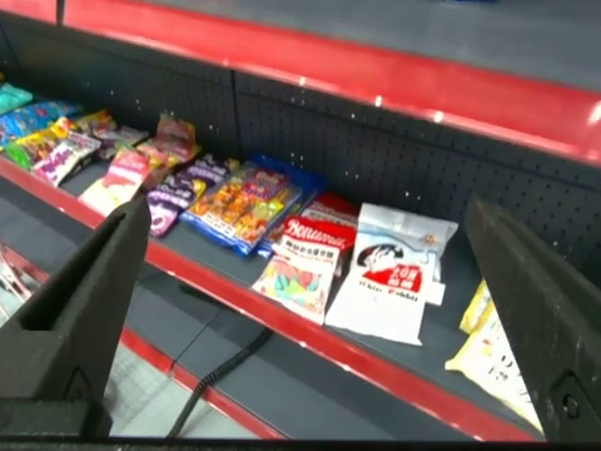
Between the spot at pixel (440, 416) and the spot at pixel (329, 164), the one closer to the camera is the spot at pixel (440, 416).
Of the spot at pixel (23, 83) and the spot at pixel (298, 140), the one nearer the lens is the spot at pixel (298, 140).
Looking through the camera, the spot at pixel (107, 201) is about 0.80 metres away.
Relative to the camera, the spot at pixel (343, 422) sits at a depth of 0.91 metres.
Measured in 3D, the distance from the spot at pixel (343, 422) to the spot at pixel (298, 140) is 0.61 metres.
The spot at pixel (323, 127) sits 0.76 metres from the camera.
